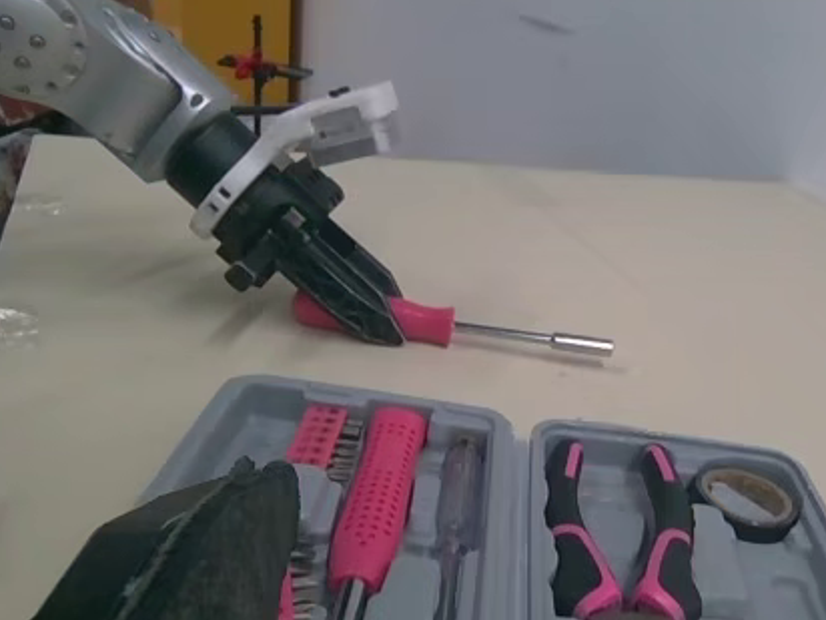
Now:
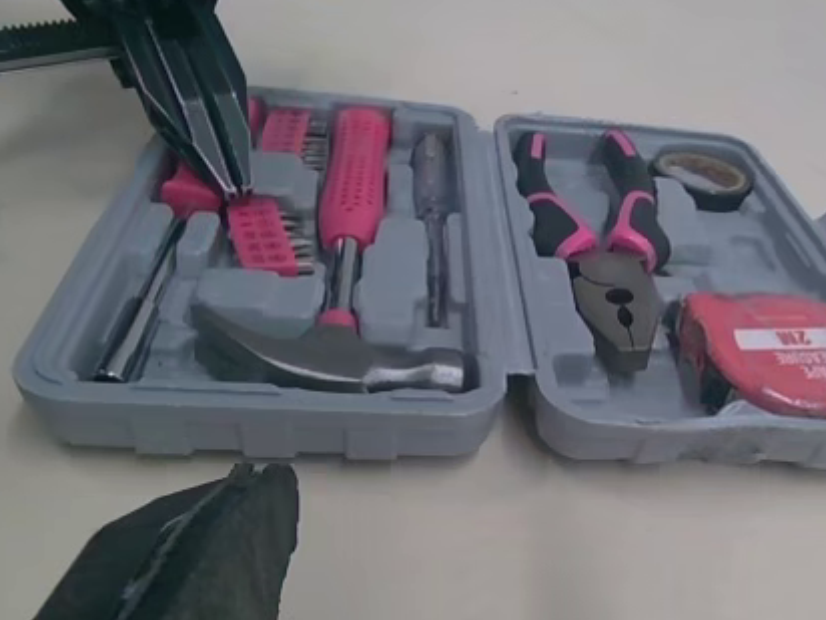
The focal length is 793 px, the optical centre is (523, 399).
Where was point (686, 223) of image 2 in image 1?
[723, 569]
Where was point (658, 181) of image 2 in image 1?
[697, 509]
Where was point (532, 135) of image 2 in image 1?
[569, 445]
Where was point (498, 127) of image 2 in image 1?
[535, 436]
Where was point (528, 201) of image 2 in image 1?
[554, 535]
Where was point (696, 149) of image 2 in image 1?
[742, 464]
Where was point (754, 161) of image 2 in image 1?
[803, 484]
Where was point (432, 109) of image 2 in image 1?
[469, 412]
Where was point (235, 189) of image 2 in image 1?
hidden
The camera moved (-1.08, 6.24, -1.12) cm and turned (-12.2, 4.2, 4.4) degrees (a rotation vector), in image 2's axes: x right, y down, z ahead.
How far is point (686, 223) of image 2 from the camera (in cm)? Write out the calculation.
Same point in image 1: (723, 569)
Lens distortion: small
Corrected for the turn = (723, 569) rotated by (12.2, -4.2, -4.4) degrees = (664, 383)
Shift in y = 383 - 223 = 160 px
Pixels from centre = 383 - 399 = -16 px
Depth = (focal length * move down - pixels from centre * move ahead) / shift = (793 * 6.24 - (-16) * (-1.12)) / 160 = (4948.32 - 17.92) / 160 = 4930.4 / 160 = 30.8 cm
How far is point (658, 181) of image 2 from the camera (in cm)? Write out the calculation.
Same point in image 1: (697, 509)
Lens distortion: small
Corrected for the turn = (697, 509) rotated by (12.2, -4.2, -4.4) degrees = (637, 328)
Shift in y = 328 - 181 = 147 px
Pixels from centre = 328 - 399 = -71 px
Depth = (focal length * move down - pixels from centre * move ahead) / shift = (793 * 6.24 - (-71) * (-1.12)) / 147 = (4948.32 - 79.52) / 147 = 4868.8 / 147 = 33.1 cm
